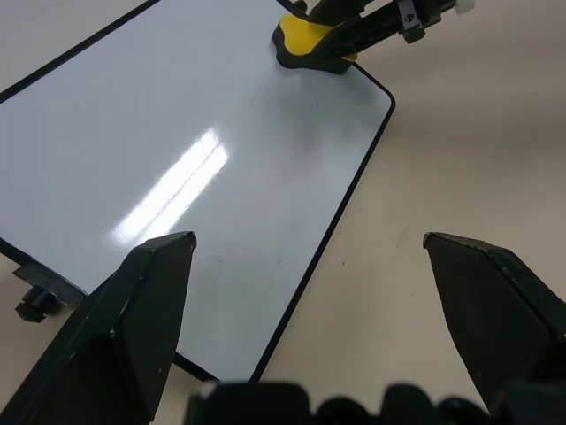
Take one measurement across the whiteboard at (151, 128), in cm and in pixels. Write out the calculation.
Actual size ≈ 17.4 cm
Opposite edges: (58, 67), (324, 242)
Size in the image = √((324 - 58)² + (242 - 67)²) = 318 px
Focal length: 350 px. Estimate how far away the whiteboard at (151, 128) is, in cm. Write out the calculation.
Depth = focal length × actual size / size in the image = 350 × 17.4 / 318 = 19.2 cm
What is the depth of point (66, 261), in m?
0.152
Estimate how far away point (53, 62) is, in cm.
17.9
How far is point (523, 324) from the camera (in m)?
0.064
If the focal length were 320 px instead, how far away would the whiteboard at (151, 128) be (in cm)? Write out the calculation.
Depth = focal length × actual size / size in the image = 320 × 17.4 / 318 = 17.5 cm
